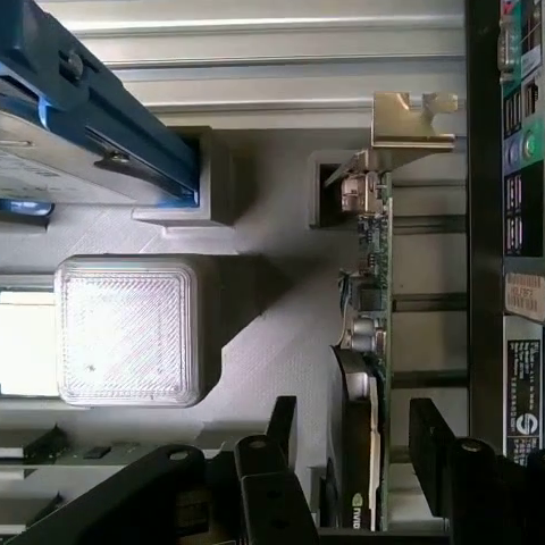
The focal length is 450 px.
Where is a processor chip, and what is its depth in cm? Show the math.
Location: (15, 342)
Edges: (18, 289), (21, 396)
Size in the image = sqrt((21 - 18)^2 + (396 - 289)^2) = 107 px
Actual size ≈ 5.1 cm
Distance from the camera = focal length * actual size / size in the image = 450 * 5.1 / 107 = 21.4 cm
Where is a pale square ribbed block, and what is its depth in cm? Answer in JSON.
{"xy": [130, 329], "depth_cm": 8.2}
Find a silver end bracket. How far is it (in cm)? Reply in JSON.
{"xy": [407, 126], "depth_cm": 9.9}
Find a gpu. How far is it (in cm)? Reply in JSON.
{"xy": [369, 285], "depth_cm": 15.3}
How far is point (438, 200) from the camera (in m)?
0.223
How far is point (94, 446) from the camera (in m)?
0.221
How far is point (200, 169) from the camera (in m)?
0.183
